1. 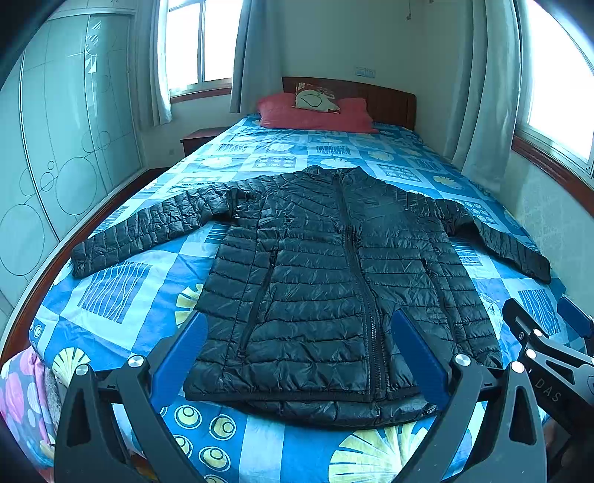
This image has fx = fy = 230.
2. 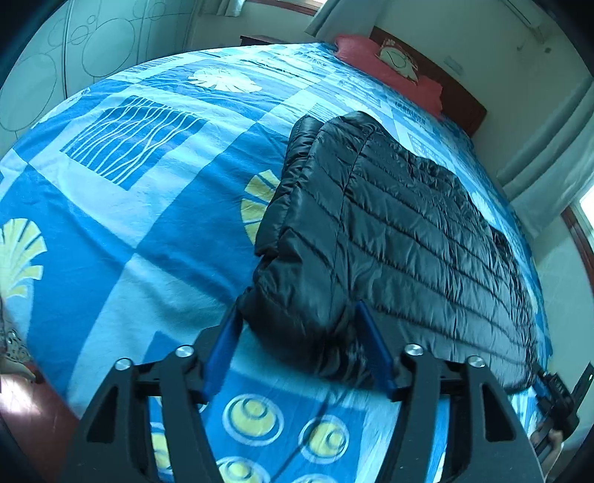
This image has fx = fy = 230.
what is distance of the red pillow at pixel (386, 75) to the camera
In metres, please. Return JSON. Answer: {"result_m": 1.004}
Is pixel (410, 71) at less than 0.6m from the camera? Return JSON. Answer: {"result": false}
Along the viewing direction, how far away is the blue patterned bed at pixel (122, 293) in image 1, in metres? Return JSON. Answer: {"result_m": 0.317}
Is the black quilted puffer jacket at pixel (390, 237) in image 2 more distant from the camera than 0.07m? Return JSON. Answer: {"result": true}
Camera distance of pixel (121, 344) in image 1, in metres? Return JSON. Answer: {"result_m": 0.246}
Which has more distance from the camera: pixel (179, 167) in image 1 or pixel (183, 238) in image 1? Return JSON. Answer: {"result": "pixel (179, 167) in image 1"}
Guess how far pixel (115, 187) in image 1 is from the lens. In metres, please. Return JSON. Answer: {"result_m": 1.664}
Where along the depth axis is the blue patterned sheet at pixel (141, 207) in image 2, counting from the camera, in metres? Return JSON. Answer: {"result_m": 0.139}
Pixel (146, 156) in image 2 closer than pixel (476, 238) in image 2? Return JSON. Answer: {"result": true}
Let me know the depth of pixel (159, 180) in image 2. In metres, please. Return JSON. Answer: {"result_m": 0.157}
